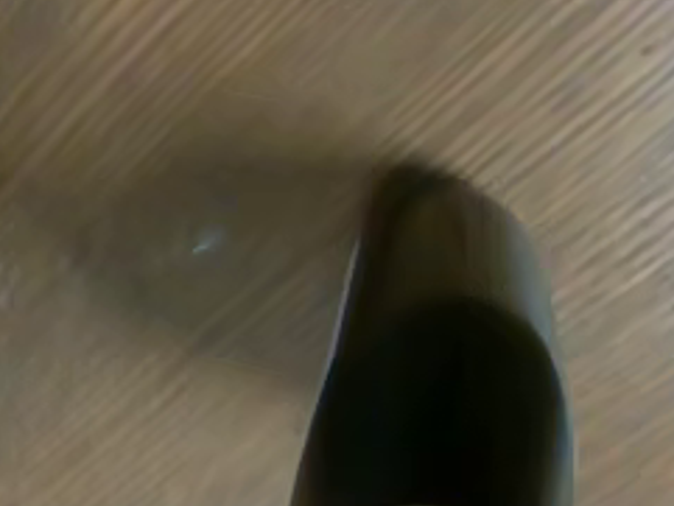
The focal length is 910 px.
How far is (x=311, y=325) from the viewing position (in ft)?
0.570

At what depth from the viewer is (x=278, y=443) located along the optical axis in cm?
18.4

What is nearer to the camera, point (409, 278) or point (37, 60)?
point (409, 278)

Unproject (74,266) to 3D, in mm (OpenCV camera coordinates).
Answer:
(-50, 3, 174)

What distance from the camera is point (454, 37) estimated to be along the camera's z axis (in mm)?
152

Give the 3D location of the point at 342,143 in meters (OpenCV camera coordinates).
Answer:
(0.001, -0.019, 0.160)

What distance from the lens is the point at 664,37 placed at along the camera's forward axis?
148mm

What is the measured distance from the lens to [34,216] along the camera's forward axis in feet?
0.560

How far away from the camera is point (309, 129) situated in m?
0.160

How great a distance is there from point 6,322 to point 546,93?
11.1 cm

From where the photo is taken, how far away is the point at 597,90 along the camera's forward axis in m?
0.152

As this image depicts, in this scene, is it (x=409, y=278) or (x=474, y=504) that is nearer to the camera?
(x=474, y=504)

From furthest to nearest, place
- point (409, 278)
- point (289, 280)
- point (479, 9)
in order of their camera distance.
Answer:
point (289, 280) → point (479, 9) → point (409, 278)

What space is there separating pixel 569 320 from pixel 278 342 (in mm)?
55

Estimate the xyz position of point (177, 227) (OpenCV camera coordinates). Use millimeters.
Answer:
(-29, -4, 169)

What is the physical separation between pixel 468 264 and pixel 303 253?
1.73 inches

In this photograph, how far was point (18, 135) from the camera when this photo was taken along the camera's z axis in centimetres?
16.5

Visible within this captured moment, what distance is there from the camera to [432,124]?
6.19 inches

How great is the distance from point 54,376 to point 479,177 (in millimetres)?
93

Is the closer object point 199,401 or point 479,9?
point 479,9

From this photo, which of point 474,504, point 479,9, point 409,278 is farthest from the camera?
point 479,9

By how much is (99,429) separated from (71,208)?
4.8 centimetres

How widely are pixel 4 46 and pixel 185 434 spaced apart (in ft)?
0.267
